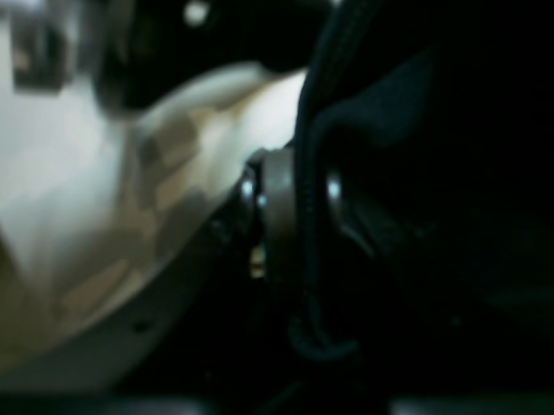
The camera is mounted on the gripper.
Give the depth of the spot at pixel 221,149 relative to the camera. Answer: It's about 191 millimeters away.
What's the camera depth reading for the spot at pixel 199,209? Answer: Depth: 189 millimeters.
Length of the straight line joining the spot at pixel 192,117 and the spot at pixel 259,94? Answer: Around 40 millimeters, point to point.
